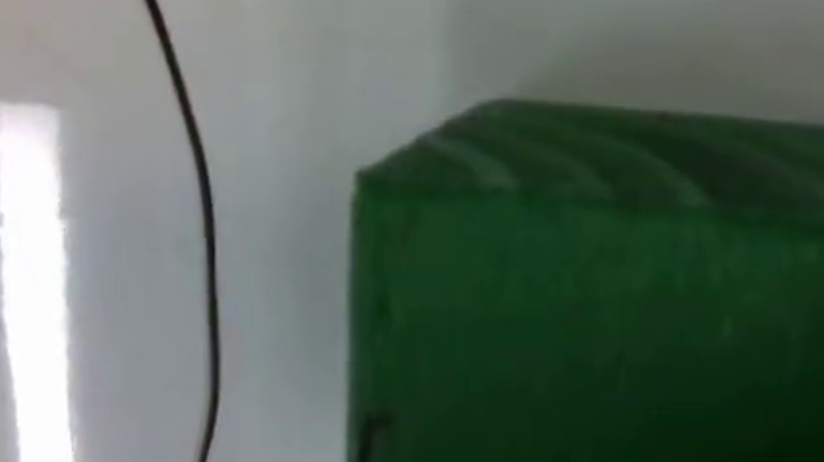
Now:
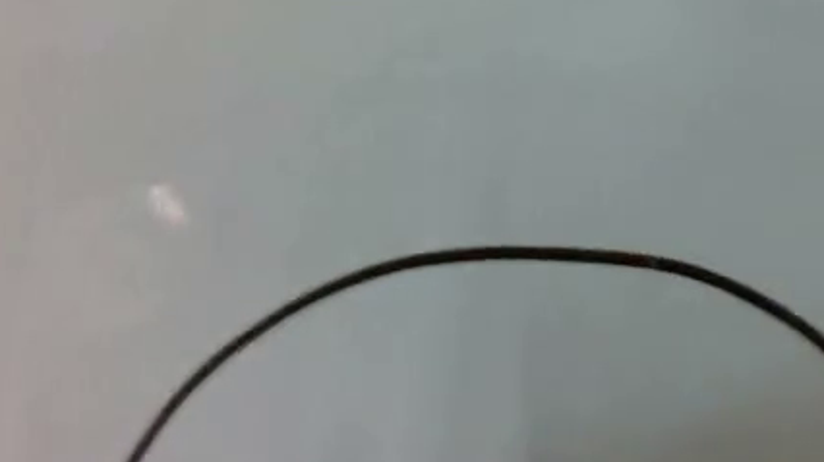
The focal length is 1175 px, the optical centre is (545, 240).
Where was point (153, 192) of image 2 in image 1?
out of view
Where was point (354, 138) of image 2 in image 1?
out of view
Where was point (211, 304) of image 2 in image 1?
out of view
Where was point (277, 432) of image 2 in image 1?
out of view
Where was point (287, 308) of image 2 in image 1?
out of view
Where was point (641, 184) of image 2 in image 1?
out of view
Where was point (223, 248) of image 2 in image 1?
out of view
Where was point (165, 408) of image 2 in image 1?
out of view
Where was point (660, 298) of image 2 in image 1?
out of view
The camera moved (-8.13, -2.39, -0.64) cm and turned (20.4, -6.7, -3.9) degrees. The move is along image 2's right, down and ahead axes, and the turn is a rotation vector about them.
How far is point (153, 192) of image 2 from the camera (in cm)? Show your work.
In image 1: out of view, so can't triangulate
Estimated depth ≈ 20.0 cm
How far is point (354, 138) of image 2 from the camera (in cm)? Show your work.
In image 1: out of view, so can't triangulate
Estimated depth ≈ 19.0 cm
